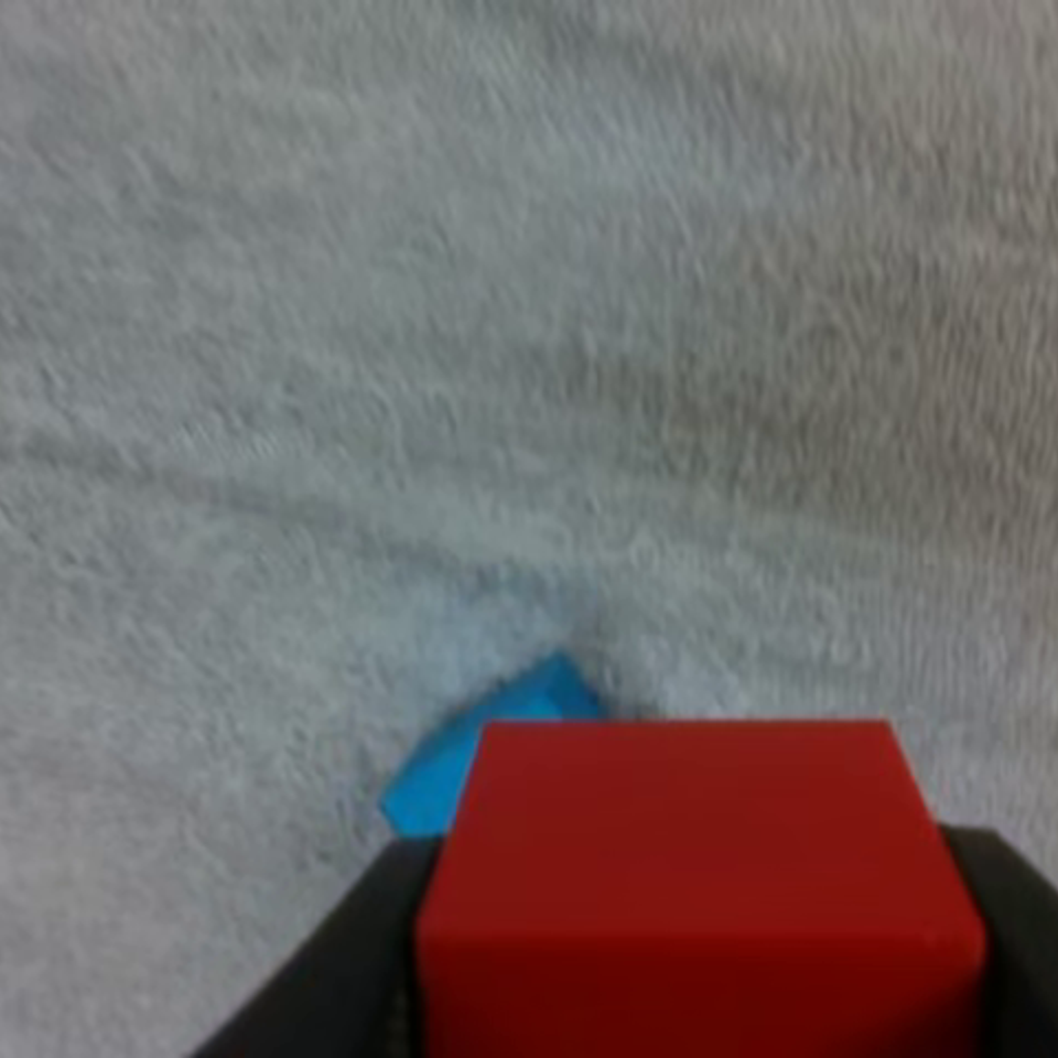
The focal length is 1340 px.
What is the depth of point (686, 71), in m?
0.267
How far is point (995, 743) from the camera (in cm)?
29.1
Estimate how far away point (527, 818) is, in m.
0.107
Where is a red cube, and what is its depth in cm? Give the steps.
Pixel: (713, 891)
Edges: (430, 889), (964, 889)
Size in the image = 964 - 430 = 534 px
Physical size ≈ 3.8 cm
Depth = focal length * physical size / size in the image = 1340 * 3.8 / 534 = 9.5 cm
